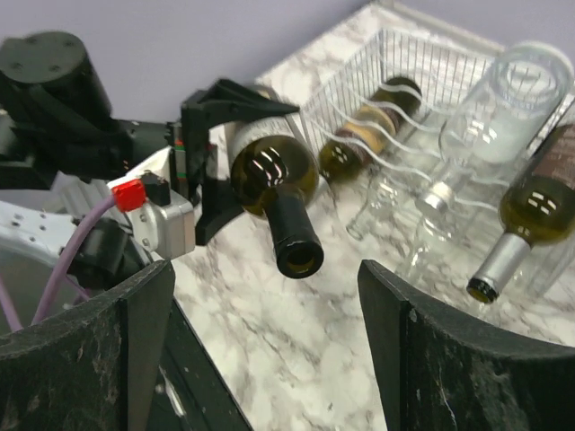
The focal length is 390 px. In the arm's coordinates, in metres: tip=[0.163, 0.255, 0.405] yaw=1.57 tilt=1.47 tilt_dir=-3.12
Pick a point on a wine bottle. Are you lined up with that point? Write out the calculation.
Wine bottle: at (272, 162)
Spot straight below the gripper: (348, 411)
Error right in the picture ≈ -0.020 m
Error up in the picture ≈ 0.135 m
Picture right, in the arm's axes = (cos(yaw), sin(yaw)) = (cos(1.57), sin(1.57)) = (0.001, 1.000)
Picture up, in the arm's axes = (-sin(yaw), cos(yaw)) = (-1.000, 0.001)
Move = error right × picture right + error up × picture up = -0.020 × (0.001, 1.000) + 0.135 × (-1.000, 0.001) = (-0.135, -0.020) m
Target = tip + move = (0.163, 0.255) + (-0.135, -0.020) = (0.028, 0.235) m
Length of the move = √((-0.135)² + (-0.020)²) = 0.136 m
Lined up (within 0.02 m)? 0.136 ≥ 0.02, so no
